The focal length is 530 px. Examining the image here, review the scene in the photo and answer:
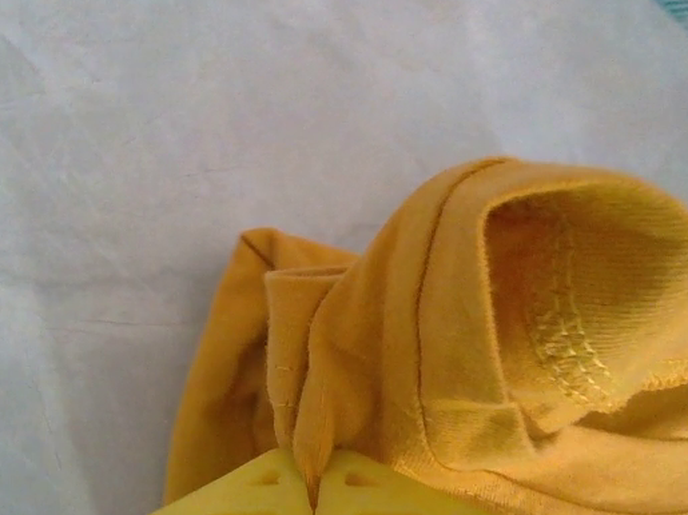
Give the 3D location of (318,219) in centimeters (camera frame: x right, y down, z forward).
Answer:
(-1.0, -1.5, 20.8)

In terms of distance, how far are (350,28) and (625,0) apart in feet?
0.964

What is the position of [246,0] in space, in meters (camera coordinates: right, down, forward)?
(-0.039, -0.103, 0.213)

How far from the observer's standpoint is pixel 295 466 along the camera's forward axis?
7.9 cm

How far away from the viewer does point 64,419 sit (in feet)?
0.462

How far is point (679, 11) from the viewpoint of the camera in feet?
1.640

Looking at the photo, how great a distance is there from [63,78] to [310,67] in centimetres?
9.9

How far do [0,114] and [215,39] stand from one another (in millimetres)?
83

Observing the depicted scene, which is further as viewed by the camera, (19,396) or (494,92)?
(494,92)

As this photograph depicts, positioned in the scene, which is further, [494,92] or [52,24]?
[494,92]

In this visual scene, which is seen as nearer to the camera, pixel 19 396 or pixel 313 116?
pixel 19 396

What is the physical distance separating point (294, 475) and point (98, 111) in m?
0.142

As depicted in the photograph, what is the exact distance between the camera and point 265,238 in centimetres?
17.9

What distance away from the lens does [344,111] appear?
0.751ft

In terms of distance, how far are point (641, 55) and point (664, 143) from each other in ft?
0.232

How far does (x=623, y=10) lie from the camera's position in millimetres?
416

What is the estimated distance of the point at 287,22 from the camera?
22.3 centimetres

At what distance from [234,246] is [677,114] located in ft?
1.323

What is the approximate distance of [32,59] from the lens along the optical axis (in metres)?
0.160

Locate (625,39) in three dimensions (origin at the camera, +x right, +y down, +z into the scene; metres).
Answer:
(0.208, -0.161, 0.408)

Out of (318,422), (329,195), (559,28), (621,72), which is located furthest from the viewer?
(621,72)

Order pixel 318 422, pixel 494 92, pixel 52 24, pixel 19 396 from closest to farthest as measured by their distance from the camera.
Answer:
pixel 318 422 < pixel 19 396 < pixel 52 24 < pixel 494 92

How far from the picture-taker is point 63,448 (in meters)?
0.139
